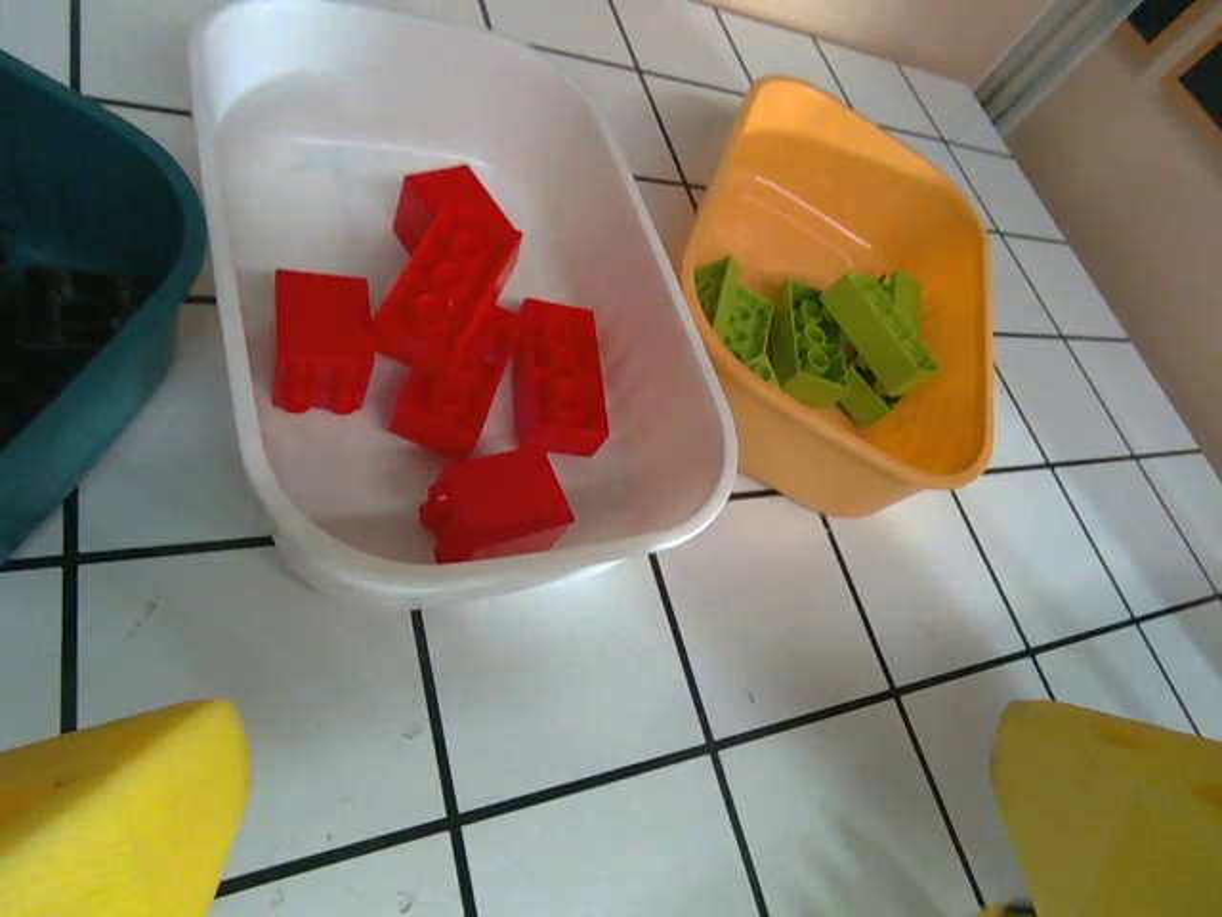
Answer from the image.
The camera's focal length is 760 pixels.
**Question:** With 12 o'clock as straight ahead, which is closer to the direction of the lime green lego @ (902,285) for a viewer in front of the camera looking back at it: 9 o'clock or 3 o'clock?
**Answer:** 9 o'clock

**Question:** Moving the orange container @ (816,199) which way, left or right, would make it more off-centre in the picture?
**Answer:** Right

**Question:** Suppose a sheet of paper hides the photo's right half. Would most of the lime green studded plastic brick @ (860,304) be hidden?
**Answer:** Yes

